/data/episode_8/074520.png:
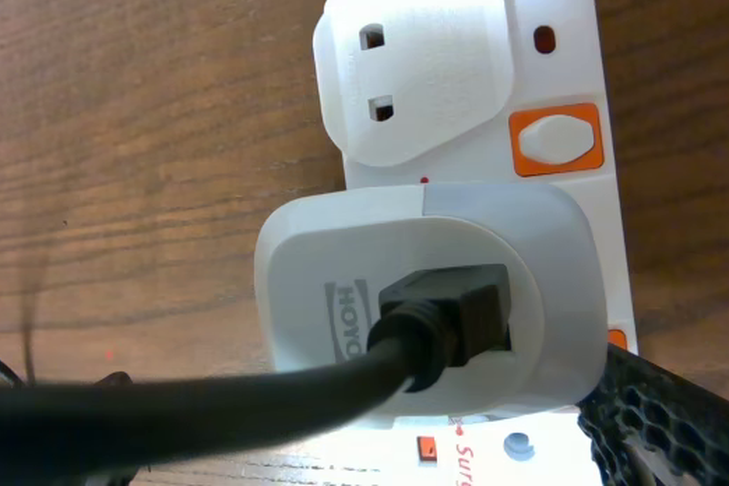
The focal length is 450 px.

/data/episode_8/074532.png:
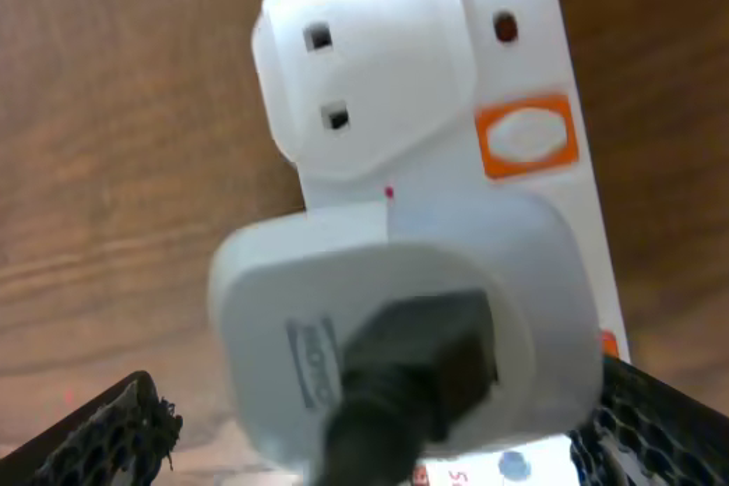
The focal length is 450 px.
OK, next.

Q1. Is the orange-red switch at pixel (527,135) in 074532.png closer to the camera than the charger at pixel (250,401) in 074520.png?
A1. no

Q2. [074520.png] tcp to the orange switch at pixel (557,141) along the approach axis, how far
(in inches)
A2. roughly 1.3in

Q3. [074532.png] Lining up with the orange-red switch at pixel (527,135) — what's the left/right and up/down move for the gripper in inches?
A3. right by 1.5in, up by 2.0in

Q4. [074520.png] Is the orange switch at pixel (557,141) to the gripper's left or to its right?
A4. right

